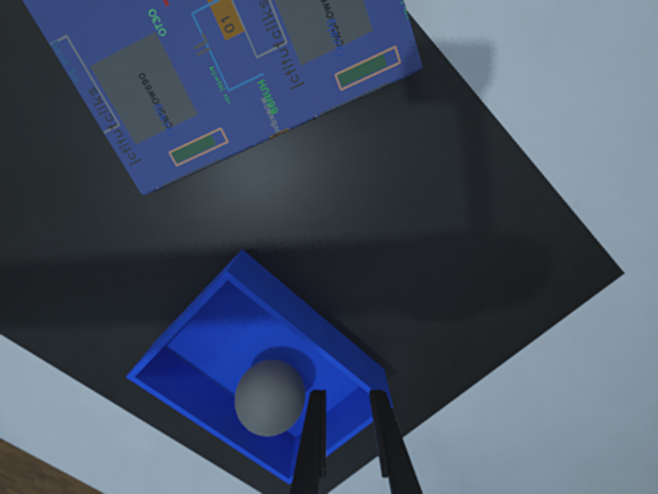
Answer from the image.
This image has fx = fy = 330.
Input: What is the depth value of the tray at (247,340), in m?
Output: 0.281 m
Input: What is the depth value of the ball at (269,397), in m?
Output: 0.240 m
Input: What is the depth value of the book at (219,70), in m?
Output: 0.199 m
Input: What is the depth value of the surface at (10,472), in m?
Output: 1.614 m
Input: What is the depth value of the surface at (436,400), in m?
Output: 0.308 m
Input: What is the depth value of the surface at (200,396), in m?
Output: 0.276 m
